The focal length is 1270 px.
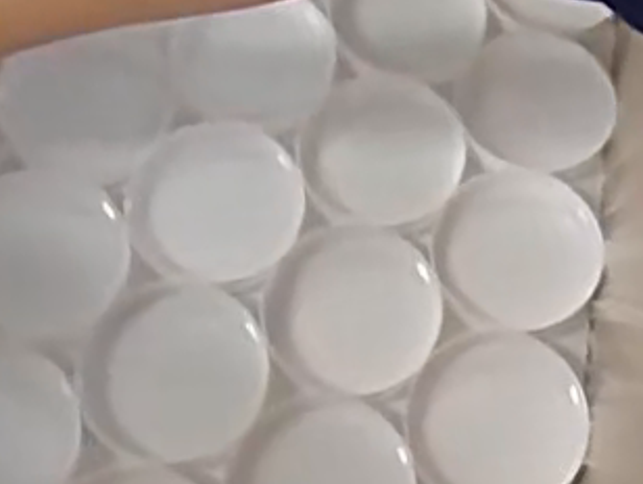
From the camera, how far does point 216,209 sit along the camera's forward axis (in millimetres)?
580

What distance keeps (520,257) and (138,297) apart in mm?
172

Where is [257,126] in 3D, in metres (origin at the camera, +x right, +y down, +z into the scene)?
(-0.029, -0.054, 0.594)

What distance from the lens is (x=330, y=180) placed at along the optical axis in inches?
23.21

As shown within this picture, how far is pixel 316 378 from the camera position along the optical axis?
0.551 m

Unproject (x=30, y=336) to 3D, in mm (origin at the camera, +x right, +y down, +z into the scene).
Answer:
(-119, 38, 551)

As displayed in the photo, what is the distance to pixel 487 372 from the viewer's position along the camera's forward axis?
55.5 cm

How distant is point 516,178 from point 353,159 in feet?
0.252

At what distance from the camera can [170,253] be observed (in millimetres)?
575

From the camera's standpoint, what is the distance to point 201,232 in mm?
576

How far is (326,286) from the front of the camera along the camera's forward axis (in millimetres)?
573

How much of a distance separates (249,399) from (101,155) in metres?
0.138

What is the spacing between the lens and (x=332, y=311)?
0.567m

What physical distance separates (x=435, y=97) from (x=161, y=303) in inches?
6.21

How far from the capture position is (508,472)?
1.737 feet

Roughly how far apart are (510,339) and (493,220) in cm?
5.9

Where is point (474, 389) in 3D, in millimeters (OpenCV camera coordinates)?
(66, 63, 551)
